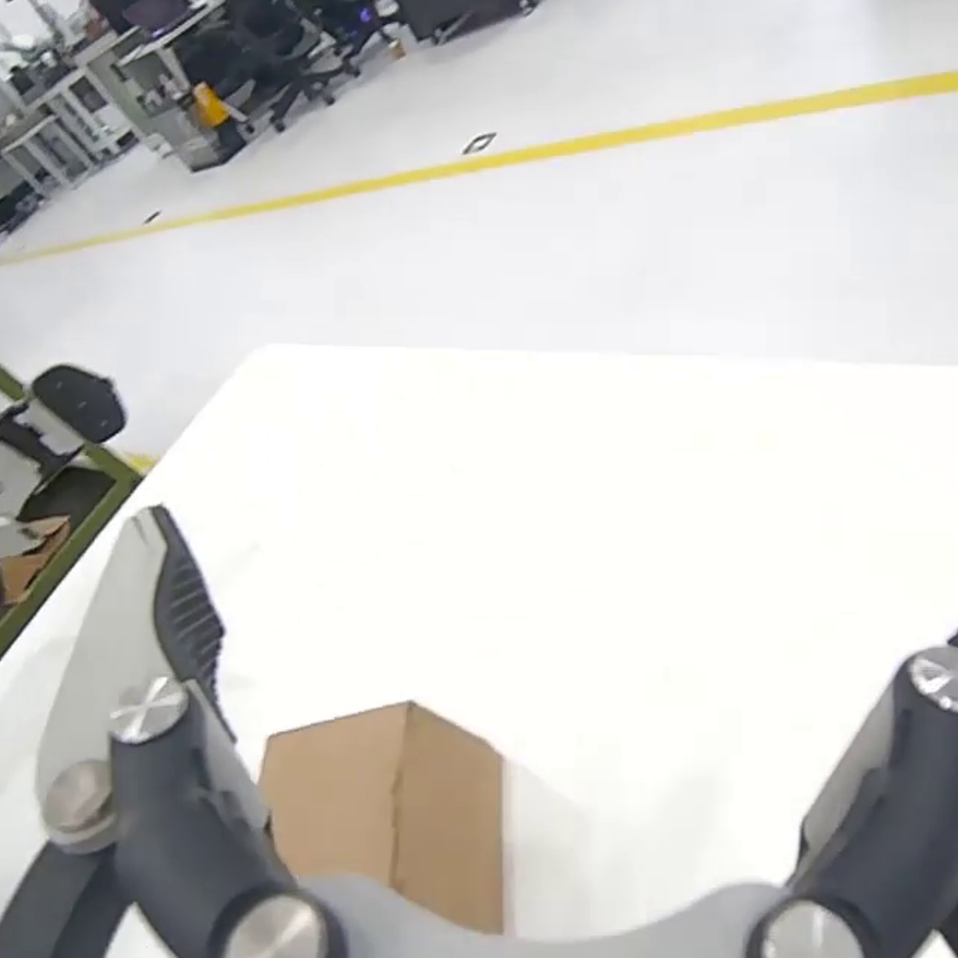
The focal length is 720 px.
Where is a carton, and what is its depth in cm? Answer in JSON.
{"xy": [389, 802], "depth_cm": 28.6}
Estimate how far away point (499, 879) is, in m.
0.32
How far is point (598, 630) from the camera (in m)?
0.38
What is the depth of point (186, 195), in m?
3.77
